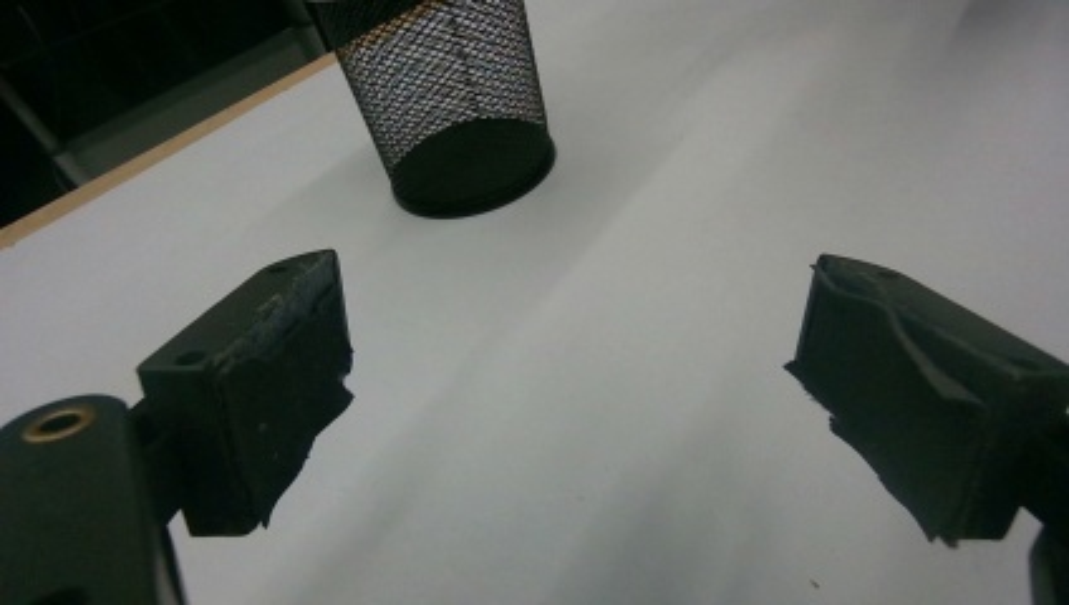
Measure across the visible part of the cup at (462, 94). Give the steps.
True size ≈ 7.5 cm
Edges: (364, 114), (537, 79)
Size in the image = √((537 − 364)² + (114 − 79)²) = 177 px
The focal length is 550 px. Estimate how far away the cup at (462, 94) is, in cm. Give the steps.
Depth = focal length × true size / size in the image = 550 × 7.5 / 177 = 23.3 cm
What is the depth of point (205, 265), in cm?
26.4
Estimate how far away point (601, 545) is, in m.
0.133
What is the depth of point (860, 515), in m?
0.127
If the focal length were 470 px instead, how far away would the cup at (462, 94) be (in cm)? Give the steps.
Depth = focal length × true size / size in the image = 470 × 7.5 / 177 = 19.9 cm
